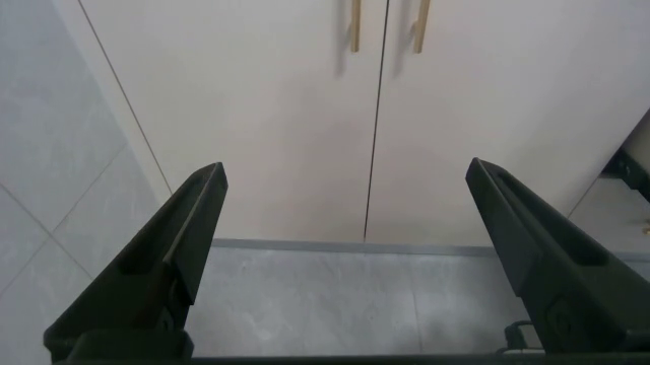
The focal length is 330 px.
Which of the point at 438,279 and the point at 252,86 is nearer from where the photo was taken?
the point at 252,86

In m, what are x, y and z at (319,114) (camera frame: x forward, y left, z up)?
(0.493, 0.004, 0.112)

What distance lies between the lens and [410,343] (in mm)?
681

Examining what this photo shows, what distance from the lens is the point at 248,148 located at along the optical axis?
0.549 meters

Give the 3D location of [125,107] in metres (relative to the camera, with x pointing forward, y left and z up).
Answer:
(0.507, 0.306, 0.126)

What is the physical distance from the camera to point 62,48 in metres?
0.421

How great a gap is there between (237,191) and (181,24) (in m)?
0.301

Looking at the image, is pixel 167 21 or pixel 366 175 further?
pixel 366 175

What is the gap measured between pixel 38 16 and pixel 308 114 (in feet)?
1.147

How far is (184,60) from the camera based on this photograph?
1.465 ft

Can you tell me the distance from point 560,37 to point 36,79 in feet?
2.092

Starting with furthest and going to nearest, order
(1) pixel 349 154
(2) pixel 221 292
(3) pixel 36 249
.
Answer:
(2) pixel 221 292
(1) pixel 349 154
(3) pixel 36 249

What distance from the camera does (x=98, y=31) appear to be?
1.400ft

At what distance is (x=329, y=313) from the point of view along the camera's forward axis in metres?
0.725

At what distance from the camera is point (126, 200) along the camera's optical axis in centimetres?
55.6

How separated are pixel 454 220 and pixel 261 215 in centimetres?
38.6

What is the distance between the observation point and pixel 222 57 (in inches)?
17.30

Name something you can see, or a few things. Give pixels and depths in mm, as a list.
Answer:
- cabinet doors (254, 121): 509 mm
